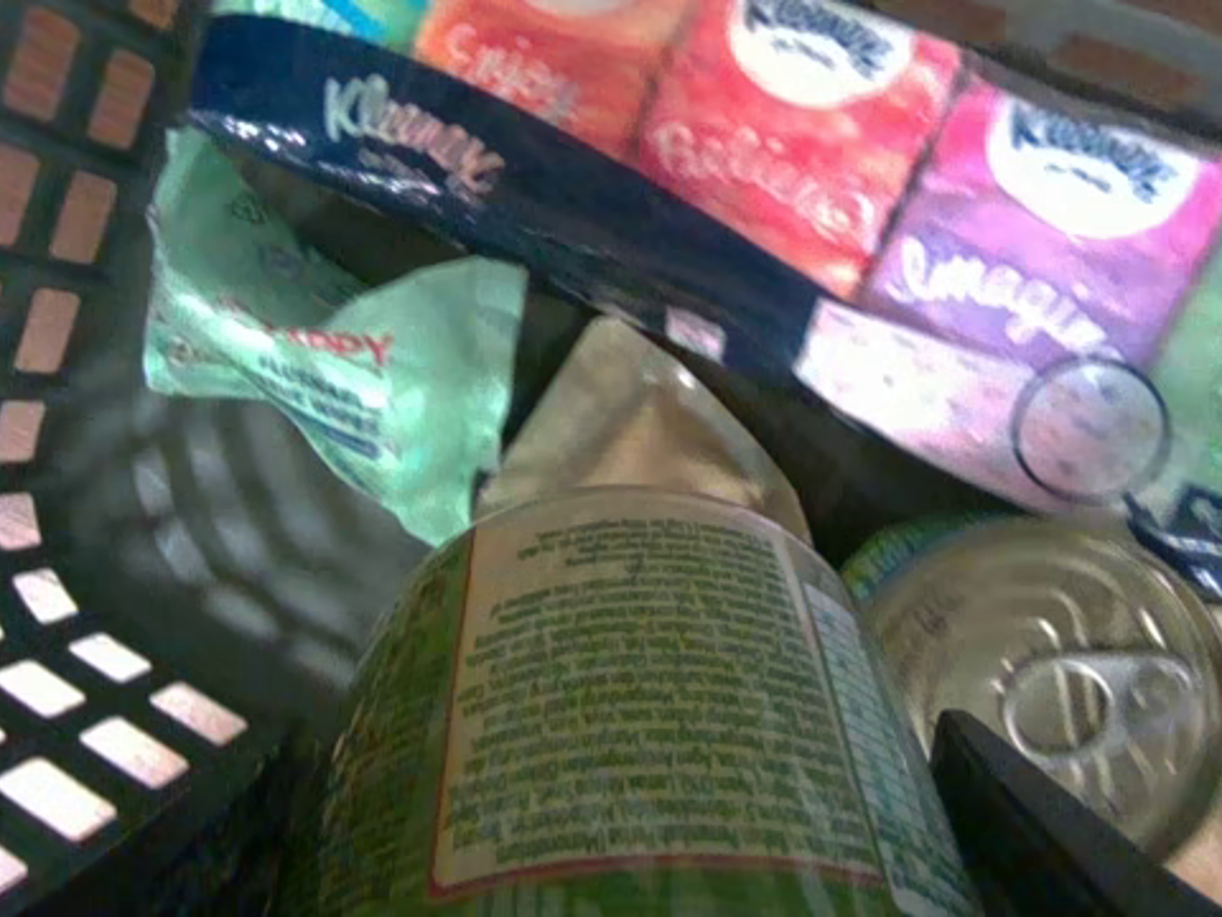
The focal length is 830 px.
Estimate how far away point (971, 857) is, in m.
0.071
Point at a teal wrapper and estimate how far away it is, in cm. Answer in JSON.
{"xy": [380, 365], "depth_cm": 18.3}
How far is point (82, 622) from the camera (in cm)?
24.9
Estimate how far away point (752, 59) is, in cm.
16.1
